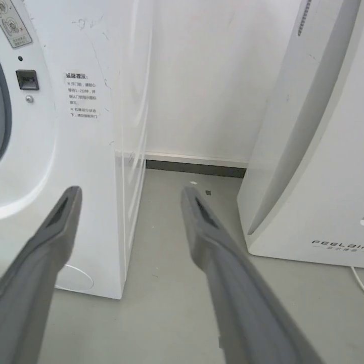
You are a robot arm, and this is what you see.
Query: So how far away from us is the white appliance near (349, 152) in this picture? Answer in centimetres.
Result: 47.0
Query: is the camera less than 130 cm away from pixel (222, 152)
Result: Yes
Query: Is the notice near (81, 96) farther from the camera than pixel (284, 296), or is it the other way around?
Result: pixel (284, 296)
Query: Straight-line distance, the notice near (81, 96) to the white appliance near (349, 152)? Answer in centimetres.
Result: 44.0
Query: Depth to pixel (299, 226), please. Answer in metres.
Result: 0.607
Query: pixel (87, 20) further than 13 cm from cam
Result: Yes
